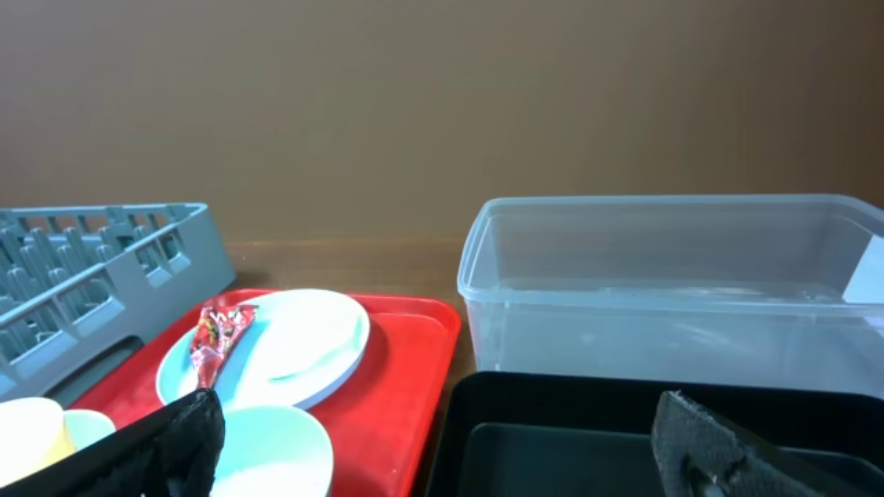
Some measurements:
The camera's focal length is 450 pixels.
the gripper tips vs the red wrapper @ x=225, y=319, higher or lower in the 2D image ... lower
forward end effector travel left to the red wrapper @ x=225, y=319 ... 30.0 centimetres
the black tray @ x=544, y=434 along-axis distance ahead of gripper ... 15.8 centimetres
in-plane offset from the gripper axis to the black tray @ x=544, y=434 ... 7.4 centimetres right; 17.7 centimetres down
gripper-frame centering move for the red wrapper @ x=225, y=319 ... 21.3 centimetres left; 17.8 centimetres down
